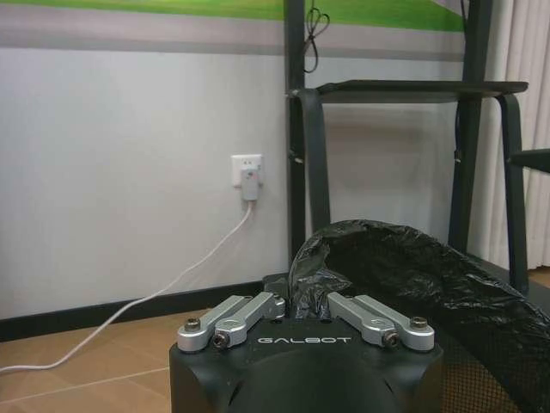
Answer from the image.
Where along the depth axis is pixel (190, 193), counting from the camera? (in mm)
901 millimetres
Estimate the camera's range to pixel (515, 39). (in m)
0.927 metres
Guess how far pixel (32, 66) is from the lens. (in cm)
74.4 centimetres
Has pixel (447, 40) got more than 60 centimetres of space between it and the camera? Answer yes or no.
yes
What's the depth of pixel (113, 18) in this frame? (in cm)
76.6 centimetres
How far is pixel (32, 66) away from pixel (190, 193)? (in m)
0.441 metres
